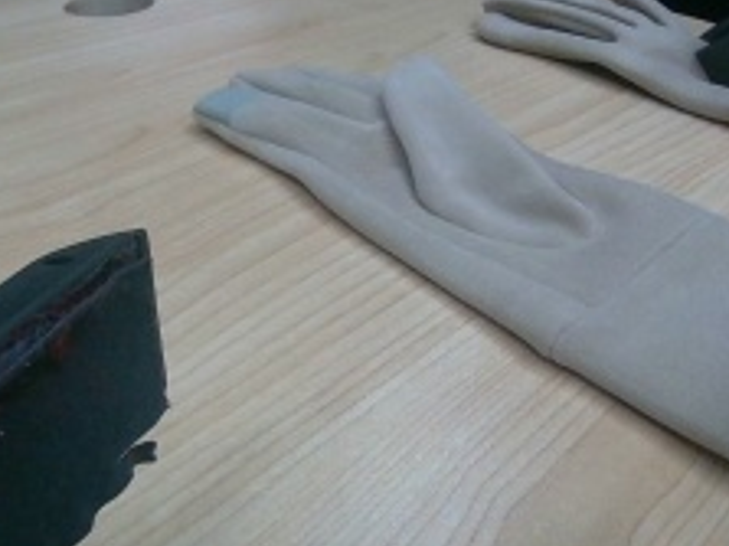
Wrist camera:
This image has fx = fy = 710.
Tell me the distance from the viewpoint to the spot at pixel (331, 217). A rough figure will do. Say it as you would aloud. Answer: Twenty-four centimetres
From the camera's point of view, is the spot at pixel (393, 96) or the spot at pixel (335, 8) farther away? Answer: The spot at pixel (335, 8)
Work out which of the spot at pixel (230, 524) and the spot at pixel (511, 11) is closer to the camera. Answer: The spot at pixel (230, 524)
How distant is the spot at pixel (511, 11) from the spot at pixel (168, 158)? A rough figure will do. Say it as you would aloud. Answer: Twenty-two centimetres
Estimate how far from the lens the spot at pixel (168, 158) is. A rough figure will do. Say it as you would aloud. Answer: Twenty-eight centimetres
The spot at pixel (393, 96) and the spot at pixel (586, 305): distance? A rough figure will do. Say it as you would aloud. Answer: Twelve centimetres
